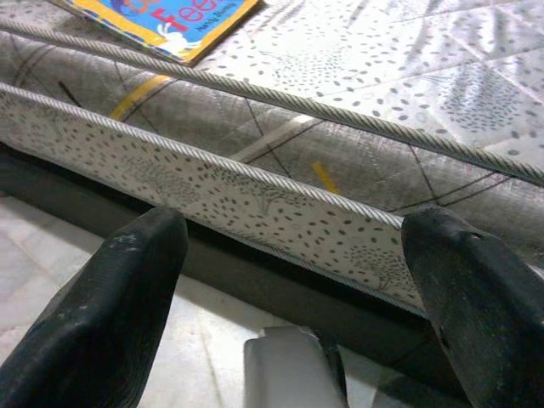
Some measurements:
### In this picture, how far from the camera is the spot at x=410, y=98? Round it.
It's roughly 0.30 metres from the lens.

### Need the farther of the spot at x=55, y=278 and the spot at x=501, y=87 from the camera.
The spot at x=55, y=278 sits farther back.

### Q: distance between the spot at x=23, y=312 and the spot at x=393, y=296? Round it.
I get 0.61 metres.

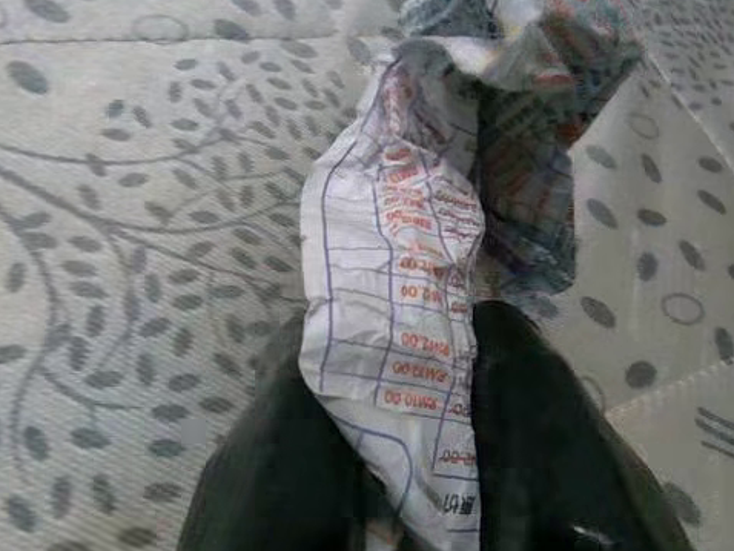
### In this picture, how far from the camera is the spot at x=266, y=168? Round it.
It's roughly 0.11 metres from the lens.

### Q: distance between the spot at x=220, y=407 and the spot at x=585, y=335? Round it.
I get 0.07 metres.

